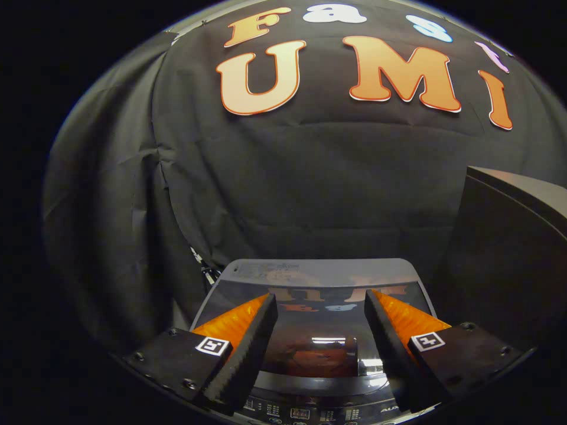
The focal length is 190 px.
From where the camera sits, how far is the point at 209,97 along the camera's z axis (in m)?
0.56

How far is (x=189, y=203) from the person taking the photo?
724mm

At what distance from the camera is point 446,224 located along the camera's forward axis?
1.713 feet

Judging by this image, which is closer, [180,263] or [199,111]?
[199,111]

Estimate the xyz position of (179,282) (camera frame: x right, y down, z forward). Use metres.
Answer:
(-0.515, 0.363, 0.770)

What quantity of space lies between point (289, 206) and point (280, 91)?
0.45m

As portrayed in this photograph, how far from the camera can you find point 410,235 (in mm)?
591

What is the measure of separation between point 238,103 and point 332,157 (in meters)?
0.38

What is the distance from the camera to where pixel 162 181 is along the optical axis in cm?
63.5

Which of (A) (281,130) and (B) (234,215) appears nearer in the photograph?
(A) (281,130)

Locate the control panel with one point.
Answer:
(303, 412)

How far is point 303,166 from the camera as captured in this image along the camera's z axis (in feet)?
1.94

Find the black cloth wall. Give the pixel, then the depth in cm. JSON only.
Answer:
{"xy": [303, 177], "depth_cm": 60.9}

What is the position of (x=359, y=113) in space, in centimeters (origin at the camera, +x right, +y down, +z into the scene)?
(20.1, -33.1, 45.7)

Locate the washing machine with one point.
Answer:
[244,273]

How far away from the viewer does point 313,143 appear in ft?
1.79

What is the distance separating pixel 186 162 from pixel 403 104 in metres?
0.78

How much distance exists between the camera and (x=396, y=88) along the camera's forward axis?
375 millimetres

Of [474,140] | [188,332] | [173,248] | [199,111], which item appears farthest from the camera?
[173,248]

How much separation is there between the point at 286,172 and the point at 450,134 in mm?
558
